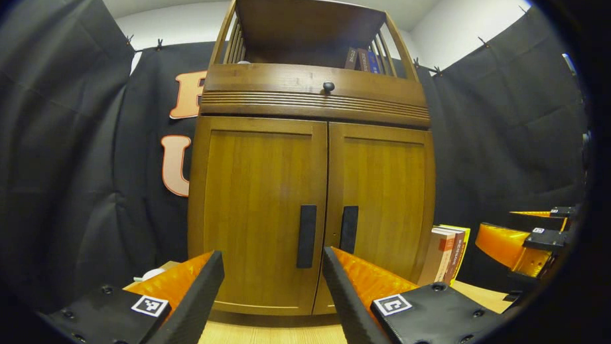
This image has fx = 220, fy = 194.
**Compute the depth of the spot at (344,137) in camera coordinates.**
0.428 m

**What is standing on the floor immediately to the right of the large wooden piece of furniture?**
A few upright books.

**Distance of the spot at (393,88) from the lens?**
0.432 m

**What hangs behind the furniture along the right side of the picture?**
A black cloth or curtain.

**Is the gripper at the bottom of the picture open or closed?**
It is open.

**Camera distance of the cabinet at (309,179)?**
0.414 m

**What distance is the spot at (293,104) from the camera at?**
0.409 m

